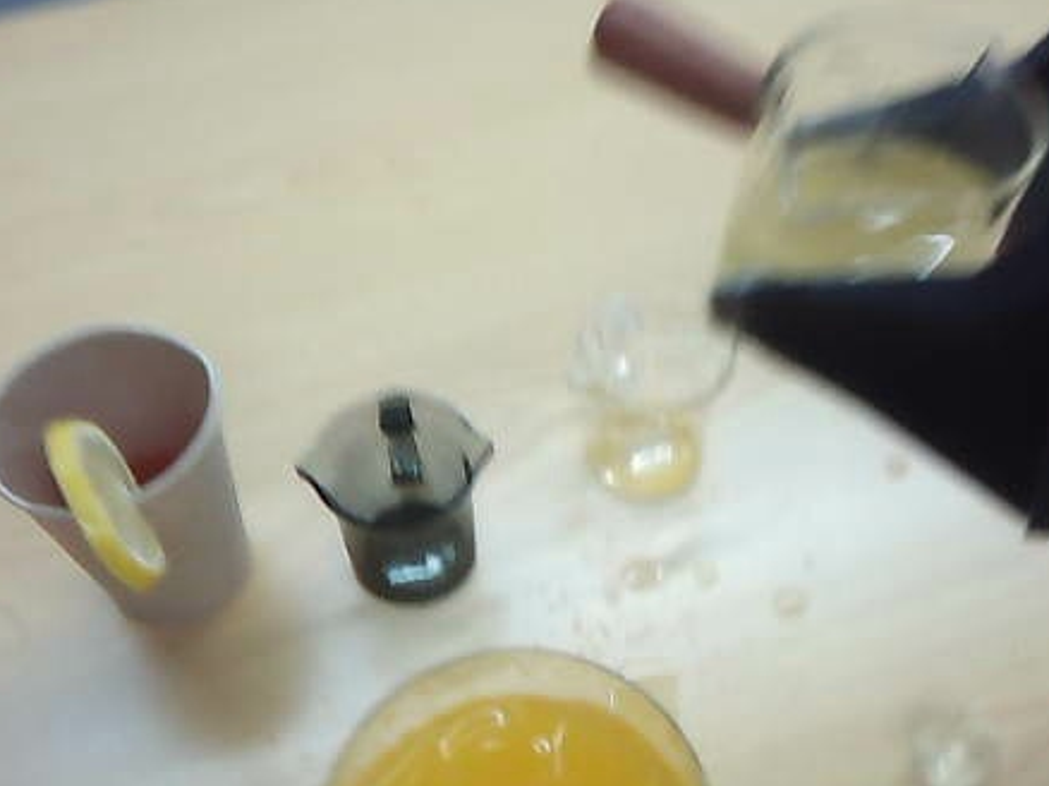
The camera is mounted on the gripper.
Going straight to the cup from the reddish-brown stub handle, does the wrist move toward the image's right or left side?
left
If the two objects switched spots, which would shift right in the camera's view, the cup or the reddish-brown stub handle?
the cup
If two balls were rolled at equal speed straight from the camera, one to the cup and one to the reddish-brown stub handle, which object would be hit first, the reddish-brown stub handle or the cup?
the reddish-brown stub handle
